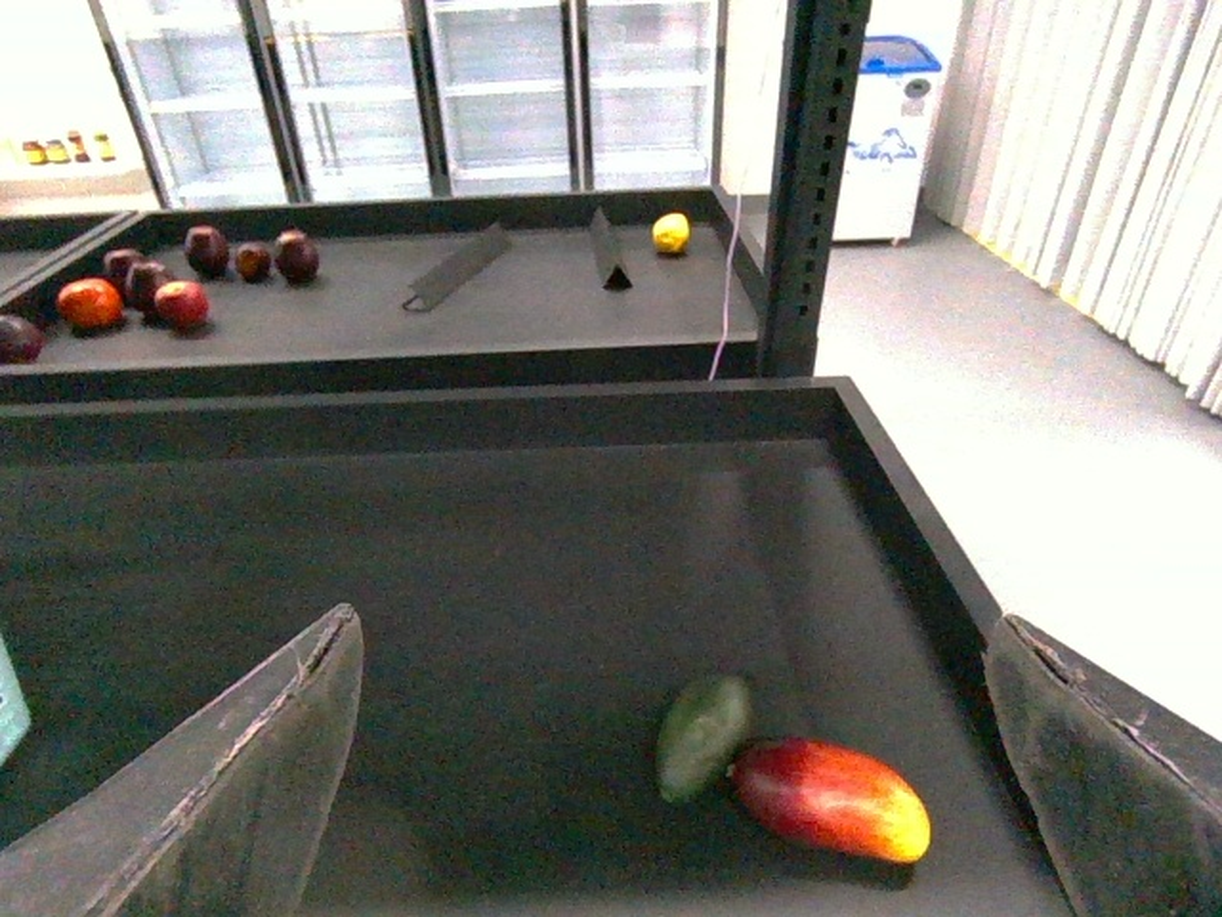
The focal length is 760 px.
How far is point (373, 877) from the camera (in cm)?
47.2
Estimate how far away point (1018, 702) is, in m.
0.09
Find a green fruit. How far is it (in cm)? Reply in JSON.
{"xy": [701, 736], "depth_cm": 49.5}
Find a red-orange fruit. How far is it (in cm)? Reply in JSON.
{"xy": [833, 799], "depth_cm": 45.5}
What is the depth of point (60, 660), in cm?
62.5
